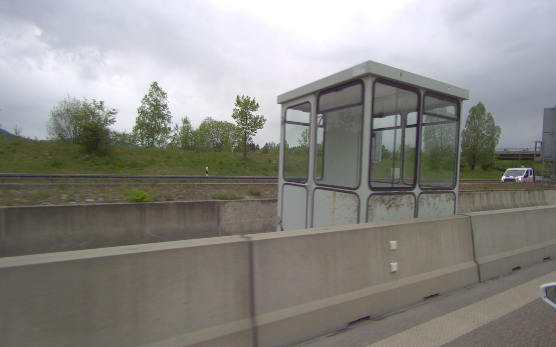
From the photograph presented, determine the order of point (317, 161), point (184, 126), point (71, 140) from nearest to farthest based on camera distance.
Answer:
point (317, 161) < point (71, 140) < point (184, 126)

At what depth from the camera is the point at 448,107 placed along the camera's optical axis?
4.81 m

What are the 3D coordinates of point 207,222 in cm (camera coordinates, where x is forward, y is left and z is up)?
(600, 153, -95)

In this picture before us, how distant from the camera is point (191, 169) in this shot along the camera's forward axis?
2534 centimetres

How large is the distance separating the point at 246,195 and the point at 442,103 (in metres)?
4.68

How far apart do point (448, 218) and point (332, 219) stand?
158 cm

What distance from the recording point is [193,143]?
33328 millimetres

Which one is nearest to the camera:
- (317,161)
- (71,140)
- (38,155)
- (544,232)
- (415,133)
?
(415,133)

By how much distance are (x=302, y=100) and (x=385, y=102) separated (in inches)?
54.2

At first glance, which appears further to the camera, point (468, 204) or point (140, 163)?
point (140, 163)

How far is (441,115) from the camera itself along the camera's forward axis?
14.7 ft

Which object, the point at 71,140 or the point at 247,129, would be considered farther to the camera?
the point at 247,129

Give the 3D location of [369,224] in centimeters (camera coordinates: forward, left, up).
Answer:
(377, -119, -62)

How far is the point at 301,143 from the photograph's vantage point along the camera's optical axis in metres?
56.5

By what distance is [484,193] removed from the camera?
12013 millimetres

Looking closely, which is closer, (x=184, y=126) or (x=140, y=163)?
(x=140, y=163)

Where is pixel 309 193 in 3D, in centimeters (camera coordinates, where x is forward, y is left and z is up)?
(468, -47, -28)

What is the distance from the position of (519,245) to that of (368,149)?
351cm

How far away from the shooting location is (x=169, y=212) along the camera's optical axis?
5.65m

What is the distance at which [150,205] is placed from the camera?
18.0 feet

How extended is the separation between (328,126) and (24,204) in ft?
19.0

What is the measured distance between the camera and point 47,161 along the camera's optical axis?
20768 mm

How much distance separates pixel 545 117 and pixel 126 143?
35.5 metres
